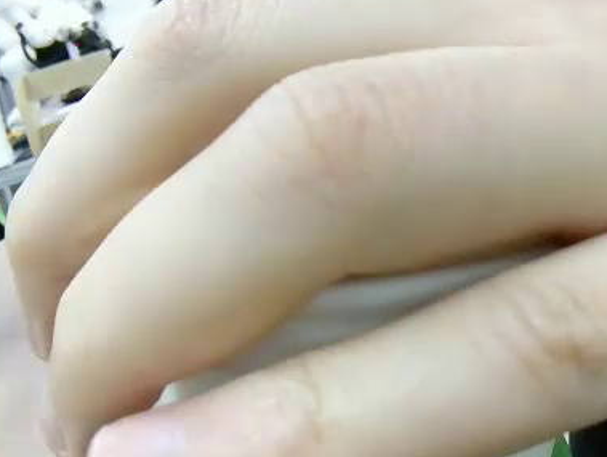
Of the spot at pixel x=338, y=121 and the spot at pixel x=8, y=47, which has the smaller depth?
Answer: The spot at pixel x=338, y=121
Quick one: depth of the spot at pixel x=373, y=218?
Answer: 5.9 centimeters
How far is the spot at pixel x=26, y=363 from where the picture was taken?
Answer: 46.1 centimeters
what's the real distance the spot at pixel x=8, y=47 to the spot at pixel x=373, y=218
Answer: 281.8 centimeters
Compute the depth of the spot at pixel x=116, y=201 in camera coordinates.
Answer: 7.9 centimeters
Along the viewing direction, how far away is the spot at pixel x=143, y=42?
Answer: 7.5 centimeters
